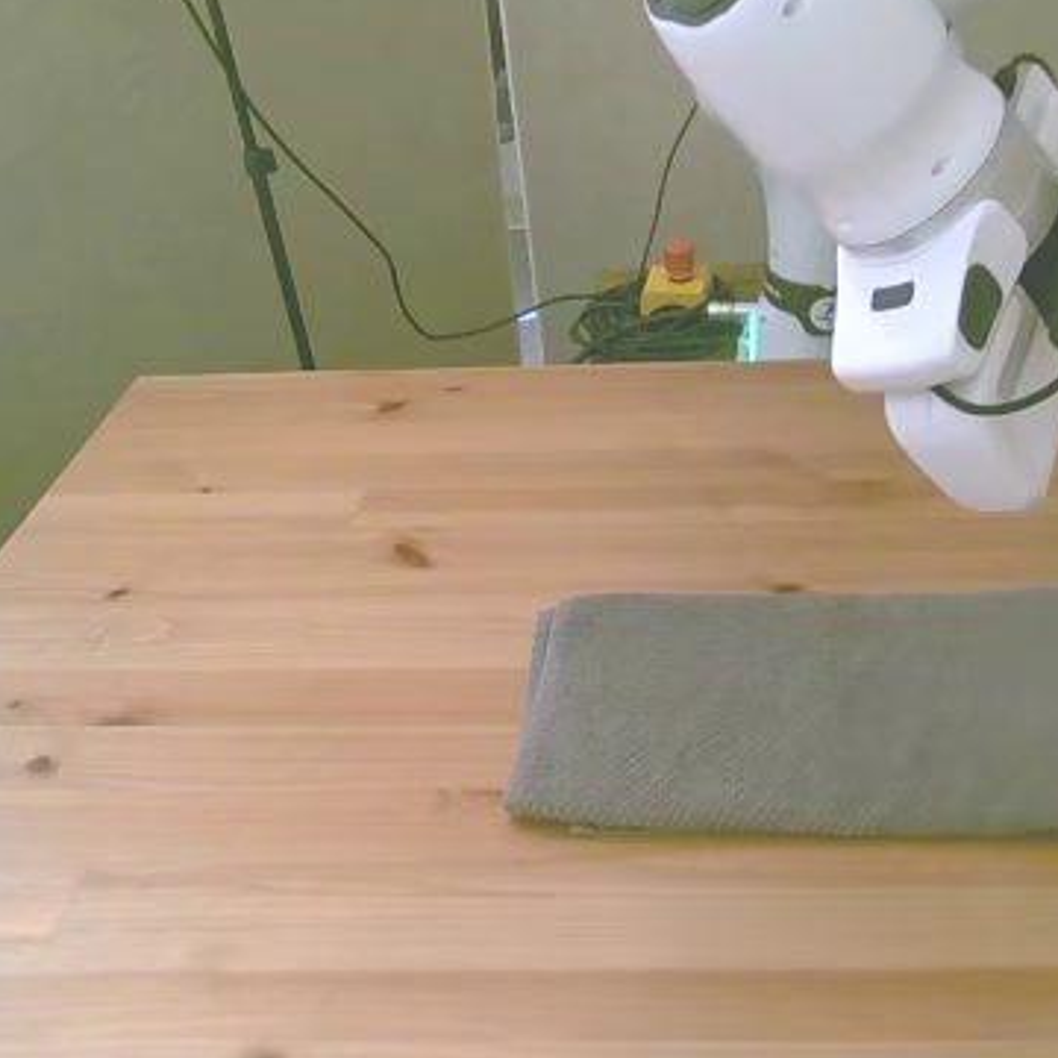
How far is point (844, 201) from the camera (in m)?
0.46
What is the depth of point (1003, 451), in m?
0.47
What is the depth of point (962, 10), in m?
0.48
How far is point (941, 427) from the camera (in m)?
0.47
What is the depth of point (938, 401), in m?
0.47
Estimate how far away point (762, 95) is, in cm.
41.8
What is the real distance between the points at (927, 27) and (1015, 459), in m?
0.18
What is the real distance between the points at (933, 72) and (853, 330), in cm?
10.7
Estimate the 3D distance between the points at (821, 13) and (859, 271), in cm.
12.0
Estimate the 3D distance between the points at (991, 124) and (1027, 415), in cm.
12.3
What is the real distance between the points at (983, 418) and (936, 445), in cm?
2.6
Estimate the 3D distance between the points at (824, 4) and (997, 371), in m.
0.17
